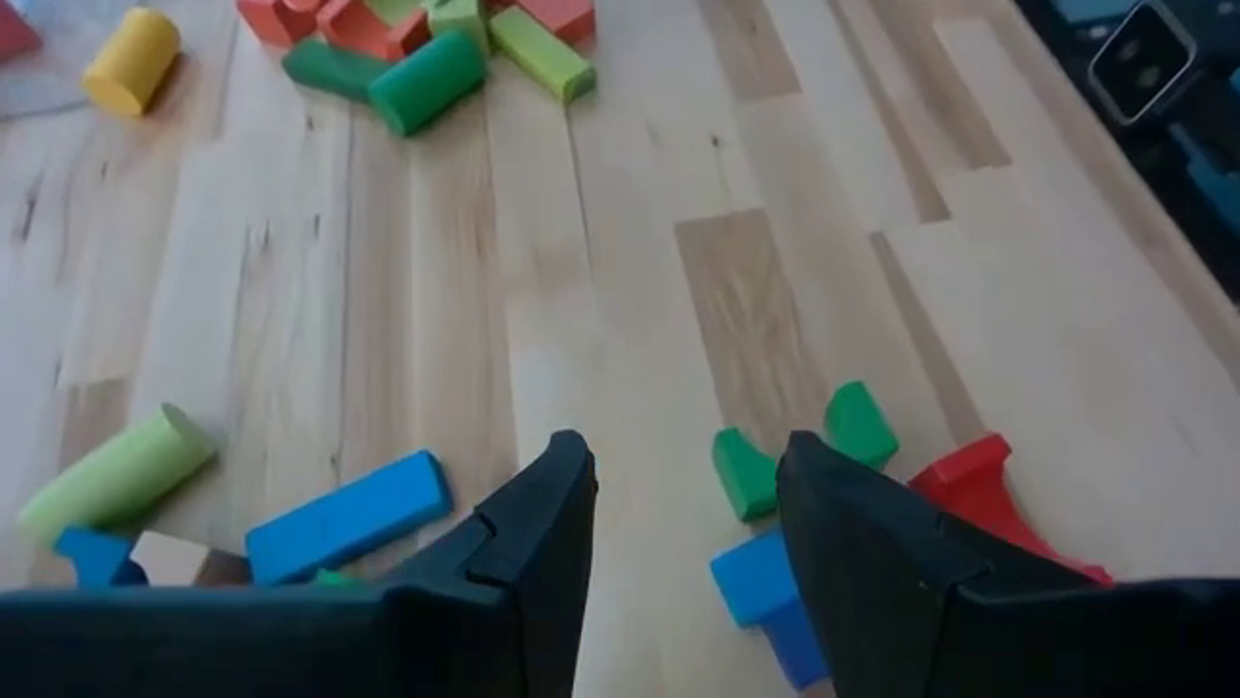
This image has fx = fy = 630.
<question>Please, the length of the blue bar at column 349, row 520? Use cm. Leave out the unit.</question>
<answer>7.8</answer>
<question>Please work out how wide the blue bar at column 349, row 520 is. Use cm. Leave out the unit.</question>
<answer>2.8</answer>
<question>How far into the scene is the blue bar at column 349, row 520, counting from the camera? Use cm. Leave out the unit.</question>
<answer>24.1</answer>
